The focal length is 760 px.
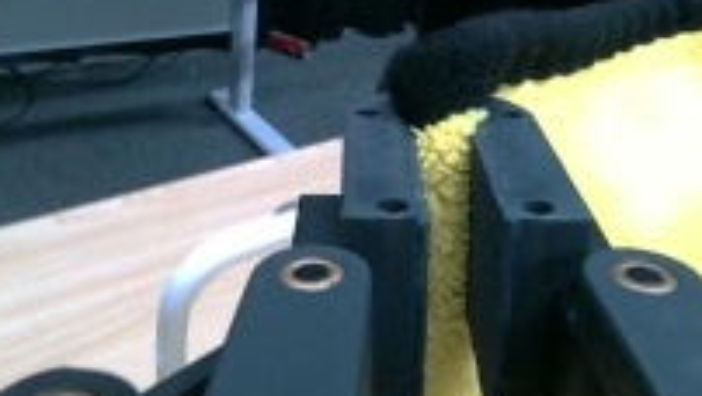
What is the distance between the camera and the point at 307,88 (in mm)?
2189

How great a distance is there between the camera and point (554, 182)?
8.4cm

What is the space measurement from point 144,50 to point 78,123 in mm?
433

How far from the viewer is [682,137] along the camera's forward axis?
146 millimetres

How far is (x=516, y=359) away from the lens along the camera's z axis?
0.081 metres

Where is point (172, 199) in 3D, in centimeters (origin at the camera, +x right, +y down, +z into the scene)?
(-12.5, 0.0, 53.1)

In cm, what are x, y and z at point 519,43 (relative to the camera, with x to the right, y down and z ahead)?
(2.6, -2.4, 11.6)

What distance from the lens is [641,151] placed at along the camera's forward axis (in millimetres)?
138

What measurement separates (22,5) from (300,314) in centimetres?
169.0

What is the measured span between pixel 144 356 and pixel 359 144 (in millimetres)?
344

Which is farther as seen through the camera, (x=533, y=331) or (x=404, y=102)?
(x=404, y=102)

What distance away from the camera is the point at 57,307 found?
0.431 meters

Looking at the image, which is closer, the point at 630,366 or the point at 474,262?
the point at 630,366

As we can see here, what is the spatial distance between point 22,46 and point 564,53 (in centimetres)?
167.9

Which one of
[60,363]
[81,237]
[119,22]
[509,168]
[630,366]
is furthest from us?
[119,22]

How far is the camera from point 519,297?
0.079 metres

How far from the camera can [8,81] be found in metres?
1.962
